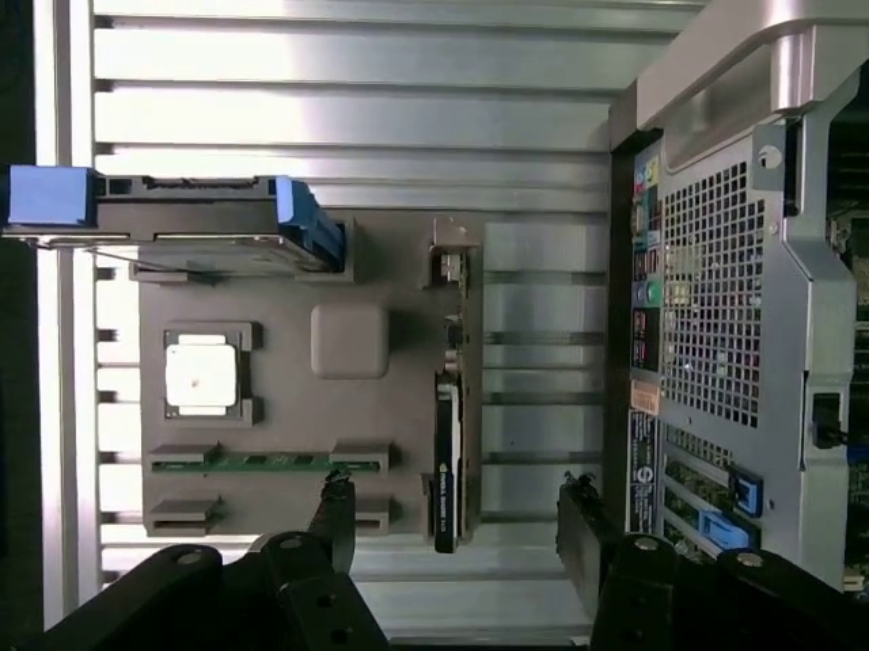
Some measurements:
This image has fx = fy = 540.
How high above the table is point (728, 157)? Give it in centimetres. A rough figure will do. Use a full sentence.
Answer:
Point (728, 157) is 12 centimeters above the table.
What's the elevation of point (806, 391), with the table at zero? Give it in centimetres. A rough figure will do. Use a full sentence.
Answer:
Measured up from the table, point (806, 391) is at 17 centimeters.
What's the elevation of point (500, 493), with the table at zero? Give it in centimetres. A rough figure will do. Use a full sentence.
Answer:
Point (500, 493) is 0 centimeters above the table.
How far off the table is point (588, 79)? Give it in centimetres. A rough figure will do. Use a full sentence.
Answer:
Relative to the table, the height of point (588, 79) is 0 centimeters.
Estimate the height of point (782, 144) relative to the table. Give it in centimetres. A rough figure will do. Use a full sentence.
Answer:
Measured up from the table, point (782, 144) is at 15 centimeters.
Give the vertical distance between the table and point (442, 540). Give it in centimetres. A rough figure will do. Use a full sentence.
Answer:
Measured up from the table, point (442, 540) is at 8 centimeters.
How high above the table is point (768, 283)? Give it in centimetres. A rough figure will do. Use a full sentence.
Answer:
Measured up from the table, point (768, 283) is at 15 centimeters.
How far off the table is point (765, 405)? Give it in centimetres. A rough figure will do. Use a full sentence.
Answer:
Point (765, 405) is 15 centimeters above the table.
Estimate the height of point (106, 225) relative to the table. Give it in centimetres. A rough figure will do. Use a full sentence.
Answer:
Relative to the table, the height of point (106, 225) is 16 centimeters.
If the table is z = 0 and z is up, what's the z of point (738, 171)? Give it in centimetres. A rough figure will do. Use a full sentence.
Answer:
Measured up from the table, point (738, 171) is at 12 centimeters.
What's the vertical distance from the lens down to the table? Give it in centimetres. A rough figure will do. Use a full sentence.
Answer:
The camera is 35 centimeters above the table.
